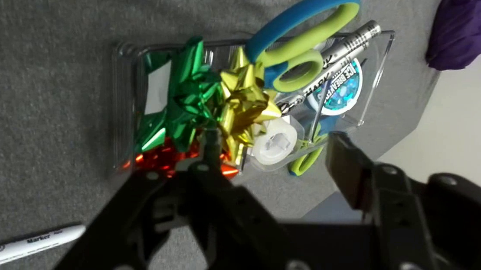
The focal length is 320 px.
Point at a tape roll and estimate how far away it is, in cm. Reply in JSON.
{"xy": [273, 143], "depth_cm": 29.1}
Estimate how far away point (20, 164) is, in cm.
19.9
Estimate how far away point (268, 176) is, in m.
0.414
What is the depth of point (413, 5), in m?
0.497
